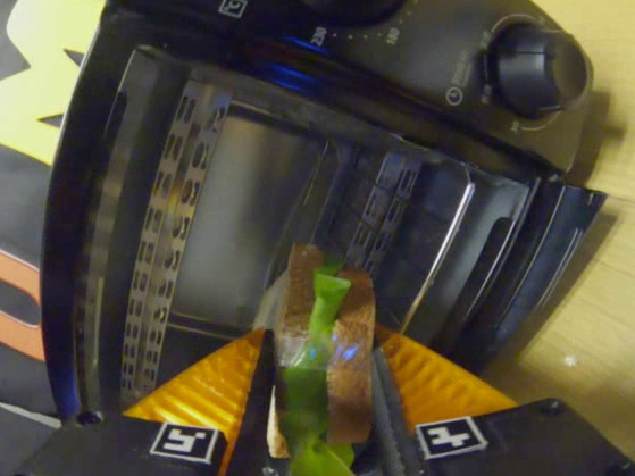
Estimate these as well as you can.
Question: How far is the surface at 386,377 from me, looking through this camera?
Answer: around 10.1 centimeters

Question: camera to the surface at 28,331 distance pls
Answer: around 48.8 centimeters

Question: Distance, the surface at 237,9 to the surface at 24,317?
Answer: around 69.6 centimeters

